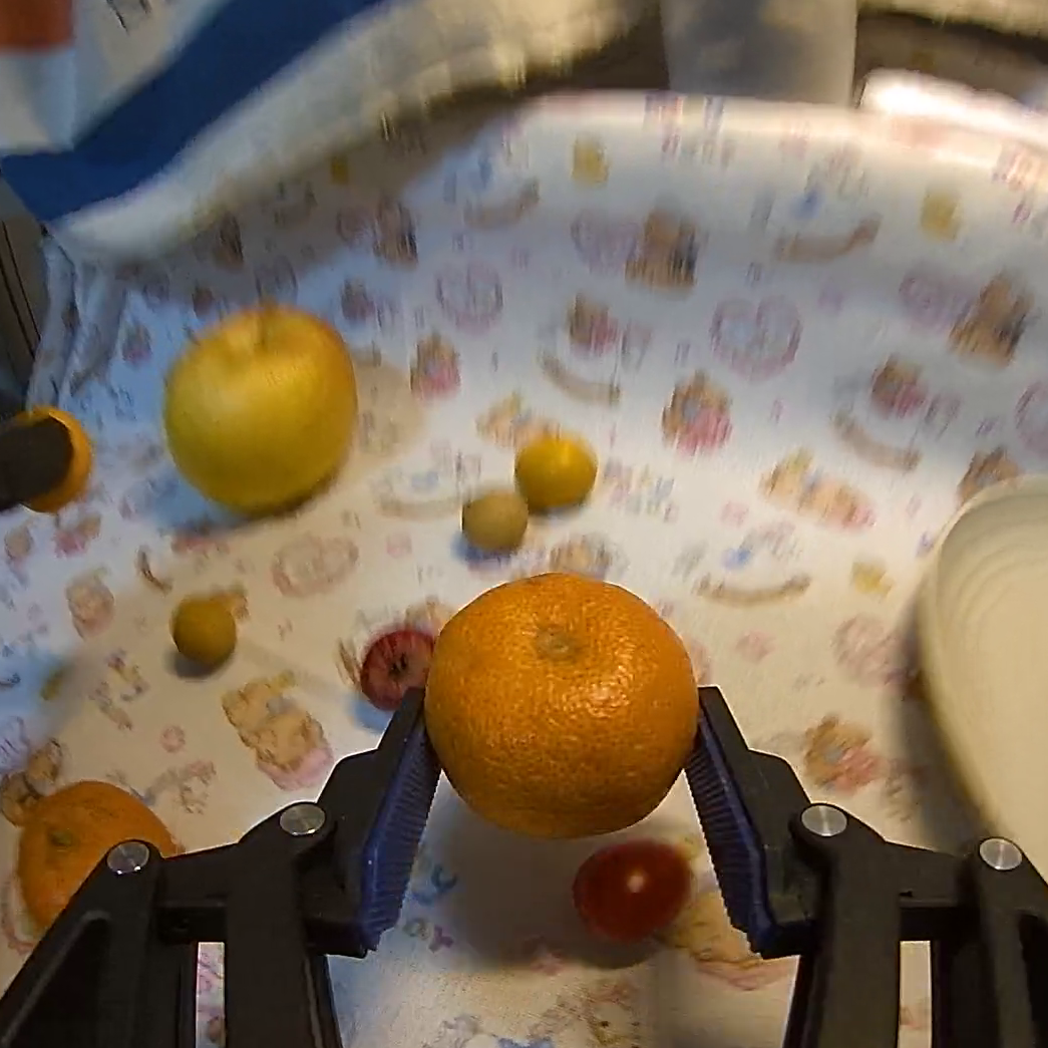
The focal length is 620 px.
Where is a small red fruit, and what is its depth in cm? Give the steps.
Pixel: (395, 664)
Endpoints: (380, 709), (408, 624)
Size in the image = √((408 − 380)² + (709 − 624)²) = 89 px
True size ≈ 2.5 cm
Depth = focal length × true size ÷ size in the image = 620 × 2.5 ÷ 89 = 17.4 cm
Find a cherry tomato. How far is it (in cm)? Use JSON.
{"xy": [631, 887], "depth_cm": 11.2}
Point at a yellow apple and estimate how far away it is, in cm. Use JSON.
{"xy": [260, 408], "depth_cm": 20.6}
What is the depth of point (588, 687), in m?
0.092
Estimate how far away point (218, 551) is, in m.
0.229
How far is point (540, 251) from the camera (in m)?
0.240
